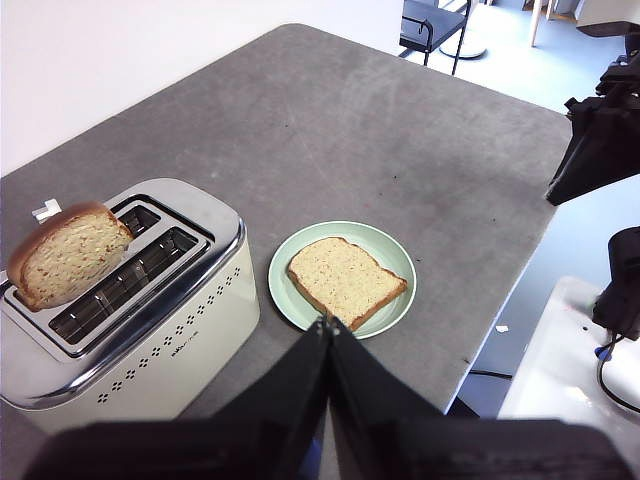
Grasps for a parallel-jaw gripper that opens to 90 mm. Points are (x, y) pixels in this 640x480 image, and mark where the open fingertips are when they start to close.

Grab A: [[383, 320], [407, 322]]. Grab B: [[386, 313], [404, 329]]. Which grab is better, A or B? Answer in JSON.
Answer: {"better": "B", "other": "slips"}

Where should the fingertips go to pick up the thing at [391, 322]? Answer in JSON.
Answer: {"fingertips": [[387, 310], [408, 327]]}

